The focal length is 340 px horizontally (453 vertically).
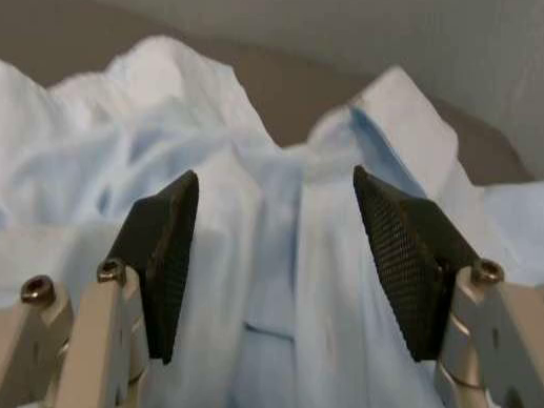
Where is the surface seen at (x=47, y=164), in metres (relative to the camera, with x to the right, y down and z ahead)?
(-0.136, -0.018, 0.196)

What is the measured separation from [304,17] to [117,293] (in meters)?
0.444

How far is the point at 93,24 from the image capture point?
0.368m

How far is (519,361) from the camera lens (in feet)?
0.240

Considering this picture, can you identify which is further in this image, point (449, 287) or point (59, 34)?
point (59, 34)

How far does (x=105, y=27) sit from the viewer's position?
373mm

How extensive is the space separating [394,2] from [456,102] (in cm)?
16.4

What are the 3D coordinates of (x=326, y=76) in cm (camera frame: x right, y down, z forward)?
(7.2, -12.9, 46.5)

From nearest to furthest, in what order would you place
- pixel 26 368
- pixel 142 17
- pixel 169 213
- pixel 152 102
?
pixel 26 368 → pixel 169 213 → pixel 152 102 → pixel 142 17

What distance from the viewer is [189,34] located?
0.451 m

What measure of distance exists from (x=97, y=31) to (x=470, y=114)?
52.8cm

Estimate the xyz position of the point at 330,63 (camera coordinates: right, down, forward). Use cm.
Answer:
(8.4, -15.2, 50.0)

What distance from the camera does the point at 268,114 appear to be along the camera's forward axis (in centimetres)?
36.6

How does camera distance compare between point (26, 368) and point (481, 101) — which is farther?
point (481, 101)

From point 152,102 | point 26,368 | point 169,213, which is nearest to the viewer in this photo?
point 26,368

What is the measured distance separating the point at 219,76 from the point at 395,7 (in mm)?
266

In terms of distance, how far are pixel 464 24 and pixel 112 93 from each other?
1.493 feet

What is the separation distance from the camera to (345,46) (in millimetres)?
489

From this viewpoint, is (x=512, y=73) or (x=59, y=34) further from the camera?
(x=512, y=73)

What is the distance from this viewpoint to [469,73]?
0.513 metres

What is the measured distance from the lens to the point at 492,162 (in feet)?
1.502

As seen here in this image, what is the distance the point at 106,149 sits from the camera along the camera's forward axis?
8.24 inches

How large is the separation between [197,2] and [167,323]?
0.417 meters
